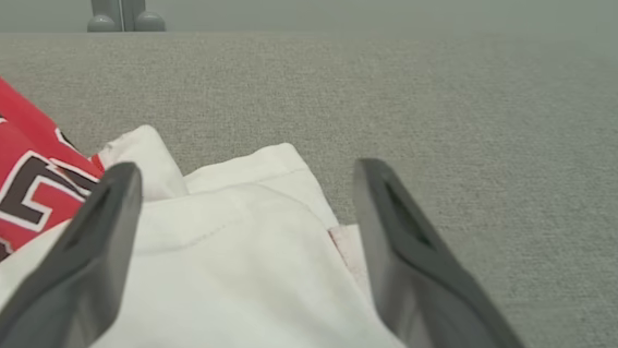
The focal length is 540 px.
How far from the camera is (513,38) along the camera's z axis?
447mm

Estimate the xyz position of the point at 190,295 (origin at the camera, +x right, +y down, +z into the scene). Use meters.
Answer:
(-0.035, 0.036, 0.158)

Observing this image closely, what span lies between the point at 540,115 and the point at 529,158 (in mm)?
54

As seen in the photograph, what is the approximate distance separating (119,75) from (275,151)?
5.24 inches

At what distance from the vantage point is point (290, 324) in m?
0.161

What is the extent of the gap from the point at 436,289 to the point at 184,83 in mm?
272

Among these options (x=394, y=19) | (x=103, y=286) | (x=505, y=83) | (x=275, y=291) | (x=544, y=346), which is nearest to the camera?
(x=103, y=286)

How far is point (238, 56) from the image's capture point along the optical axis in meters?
0.368

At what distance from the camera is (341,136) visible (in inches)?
11.72

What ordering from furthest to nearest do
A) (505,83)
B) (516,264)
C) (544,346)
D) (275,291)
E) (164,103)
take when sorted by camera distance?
(505,83), (164,103), (516,264), (544,346), (275,291)

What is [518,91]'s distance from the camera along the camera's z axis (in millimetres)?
368

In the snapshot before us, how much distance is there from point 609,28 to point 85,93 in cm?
84.7

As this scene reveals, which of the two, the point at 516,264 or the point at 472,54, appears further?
the point at 472,54

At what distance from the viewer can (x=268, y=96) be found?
0.324m

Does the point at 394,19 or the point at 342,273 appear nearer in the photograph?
the point at 342,273

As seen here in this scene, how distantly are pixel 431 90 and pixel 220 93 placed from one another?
13.5 cm

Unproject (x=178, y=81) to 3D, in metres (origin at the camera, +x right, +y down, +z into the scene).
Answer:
(-0.081, -0.058, 0.325)

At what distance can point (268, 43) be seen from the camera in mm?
394

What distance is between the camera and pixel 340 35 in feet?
1.375

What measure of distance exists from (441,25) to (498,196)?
0.593 m

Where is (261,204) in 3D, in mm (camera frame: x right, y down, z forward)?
(-17, 11, 185)

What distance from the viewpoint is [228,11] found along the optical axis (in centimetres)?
73.2

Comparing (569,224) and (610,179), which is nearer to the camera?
(569,224)
